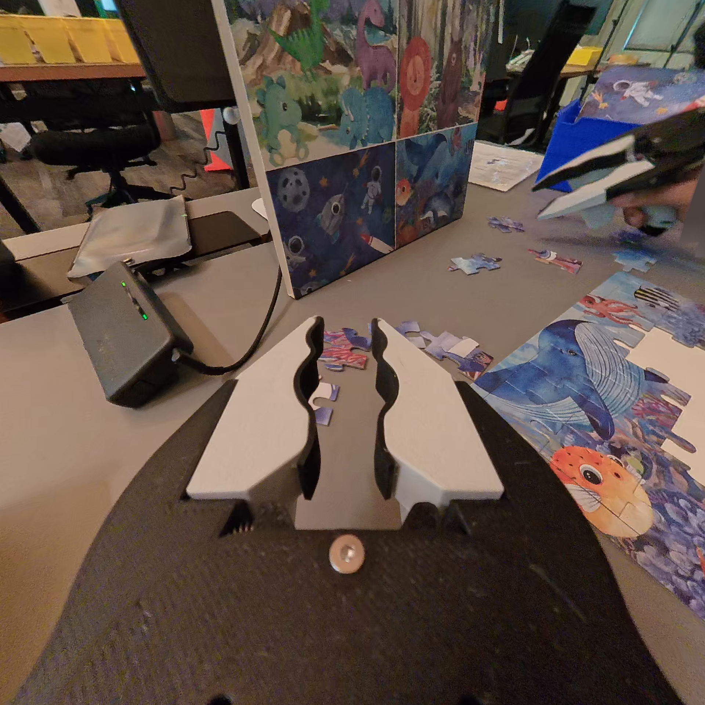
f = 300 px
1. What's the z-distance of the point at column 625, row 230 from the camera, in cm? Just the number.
41.8
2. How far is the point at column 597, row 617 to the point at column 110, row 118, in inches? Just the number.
88.0
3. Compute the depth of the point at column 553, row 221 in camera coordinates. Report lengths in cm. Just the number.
43.2
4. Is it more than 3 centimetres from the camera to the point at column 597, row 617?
yes
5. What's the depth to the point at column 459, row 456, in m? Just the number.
0.071
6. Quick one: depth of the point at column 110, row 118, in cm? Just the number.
146.7
